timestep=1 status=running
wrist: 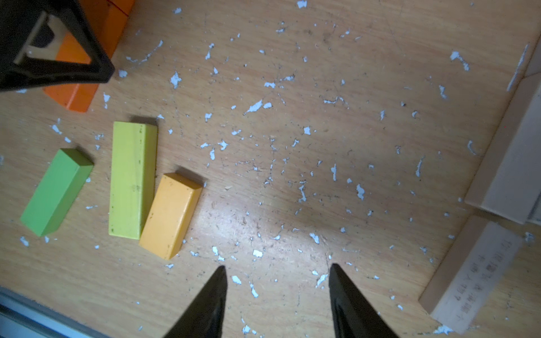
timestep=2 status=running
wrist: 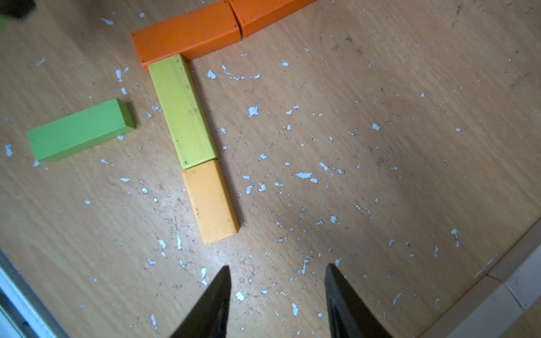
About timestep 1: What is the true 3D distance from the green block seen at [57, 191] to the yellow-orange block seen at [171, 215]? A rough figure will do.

Looks like 0.11 m.

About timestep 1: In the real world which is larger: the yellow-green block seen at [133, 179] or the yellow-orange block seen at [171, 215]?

The yellow-green block, by longest dimension.

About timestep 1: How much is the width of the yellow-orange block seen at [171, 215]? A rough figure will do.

roughly 0.03 m

